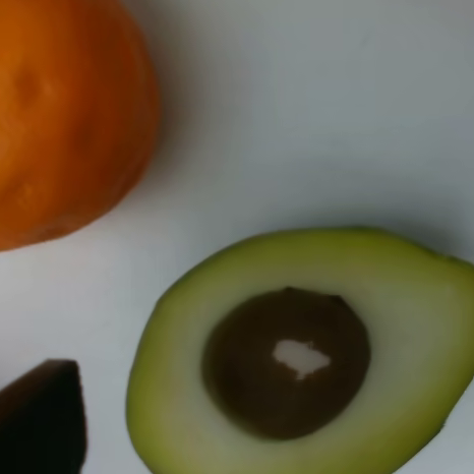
how far ahead of the gripper tips is the halved avocado at <312, 353> along its axis 2.0 centimetres.
Give the lateral move that would center the gripper on the halved avocado at <312, 353>. Left: 0.4 centimetres.
